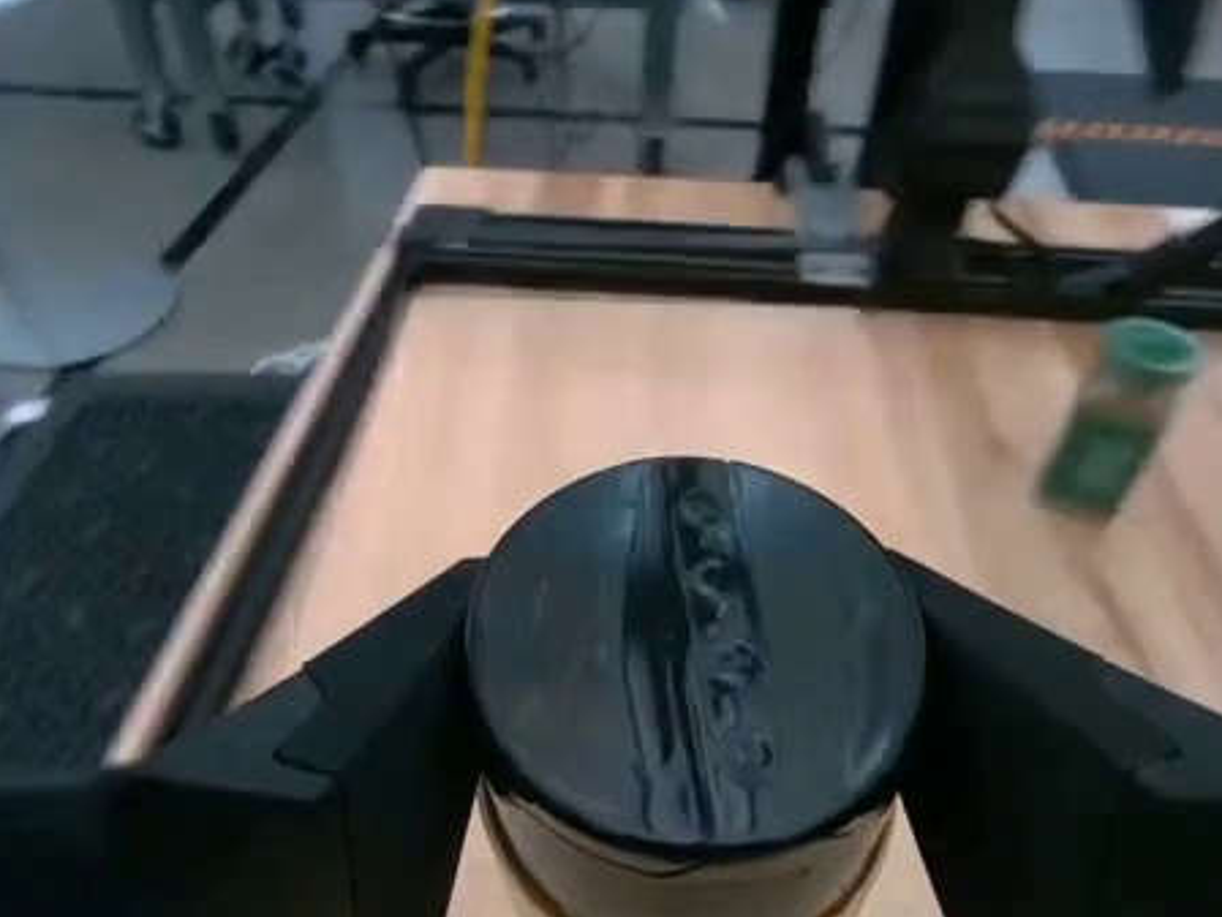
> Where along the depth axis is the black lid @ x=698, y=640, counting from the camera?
The black lid @ x=698, y=640 sits about 3.4in away.
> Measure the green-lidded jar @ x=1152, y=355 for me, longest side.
Roughly 4.3in at its longest.
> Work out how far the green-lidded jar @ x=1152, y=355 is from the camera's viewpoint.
Roughly 16.9in.
